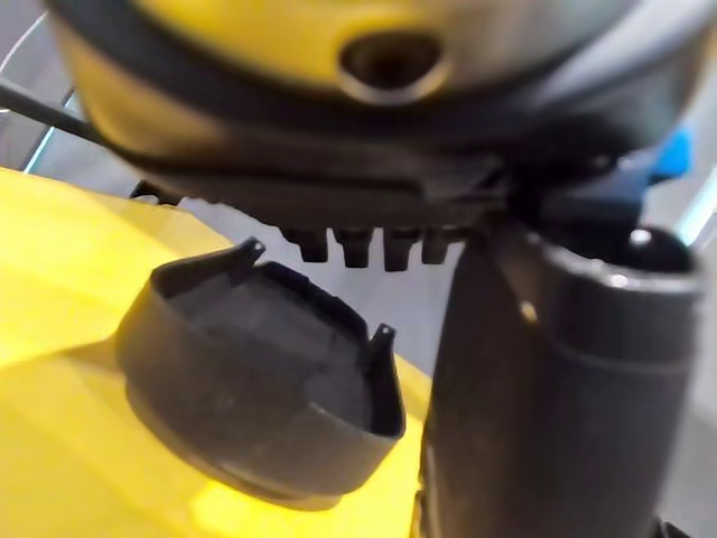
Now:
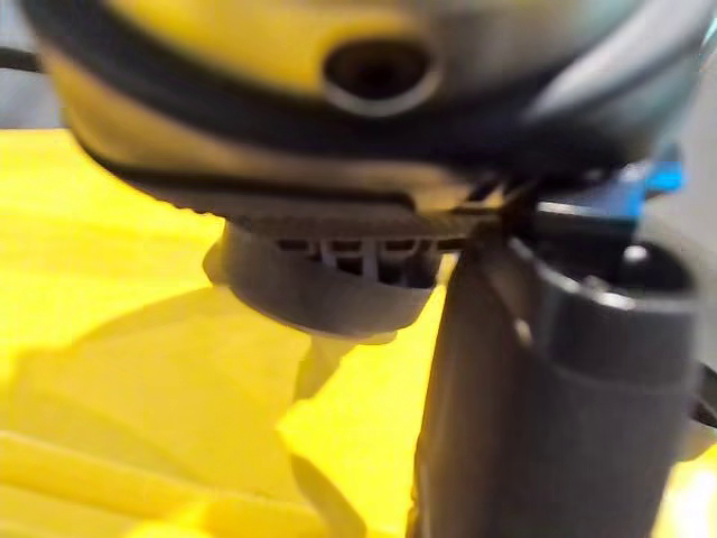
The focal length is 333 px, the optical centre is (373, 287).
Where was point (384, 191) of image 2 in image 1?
on the gripper
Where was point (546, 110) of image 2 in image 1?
moved
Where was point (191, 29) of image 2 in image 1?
moved
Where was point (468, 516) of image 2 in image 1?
on the gripper
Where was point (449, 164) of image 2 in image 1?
on the gripper
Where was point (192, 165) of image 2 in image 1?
moved
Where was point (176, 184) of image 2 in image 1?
on the gripper
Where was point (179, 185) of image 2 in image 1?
on the gripper
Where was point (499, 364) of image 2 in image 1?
on the gripper
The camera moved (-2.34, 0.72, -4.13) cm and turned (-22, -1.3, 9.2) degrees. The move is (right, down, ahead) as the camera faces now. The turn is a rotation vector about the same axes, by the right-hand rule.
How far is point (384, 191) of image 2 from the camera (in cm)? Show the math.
In image 1: it moves with the camera, so can't triangulate
Depth by eye ≈ 5.1 cm
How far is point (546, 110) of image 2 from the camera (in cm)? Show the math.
In image 1: it moved, so can't triangulate
Depth by eye ≈ 4.3 cm
